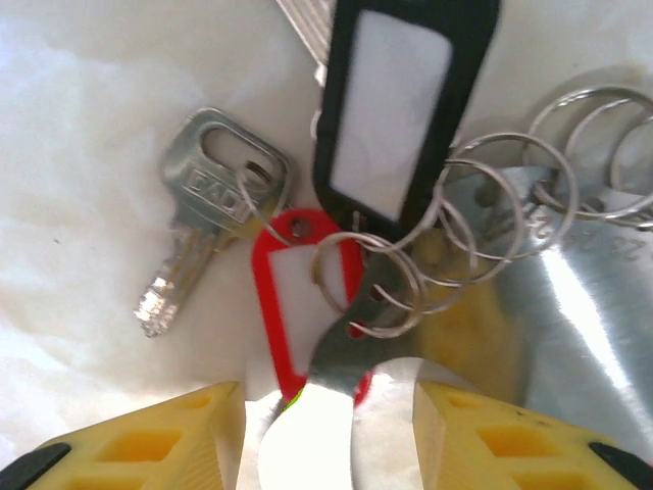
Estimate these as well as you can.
Input: Horizontal and vertical move so the jaws point at the silver key @ (205, 199) (centimetres)? Roughly is fine. Answer in a sentence.
Output: To center the silver key @ (205, 199) on the tool axis, the gripper moves 3 cm left and 5 cm up.
Input: The black tag @ (404, 102) — left of the gripper or not?
Output: No.
Input: Along the approach direction, how far is the silver key @ (205, 199) past the fingertips (centimetres)? Roughly is fine. Answer in a sentence.
Output: For the fingertips to be even with the silver key @ (205, 199), the arm must advance 1 cm.
Input: Does the robot need to move its hand up or down, as its camera sees things, to point at the red tag @ (293, 306)? Answer in a sentence.
Output: In image space, the end effector points at the red tag @ (293, 306) after moving up.
